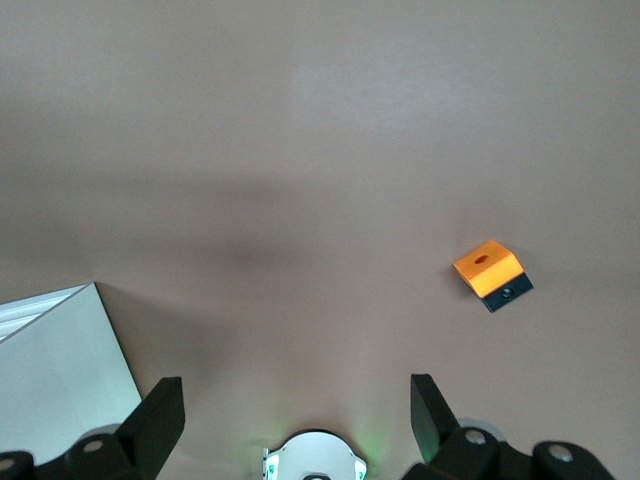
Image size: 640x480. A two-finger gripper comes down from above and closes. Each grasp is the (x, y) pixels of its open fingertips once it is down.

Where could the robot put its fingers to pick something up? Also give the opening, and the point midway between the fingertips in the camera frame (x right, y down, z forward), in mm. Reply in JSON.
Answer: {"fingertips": [[461, 284], [511, 248]], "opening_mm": 88, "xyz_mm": [242, 38, 570]}

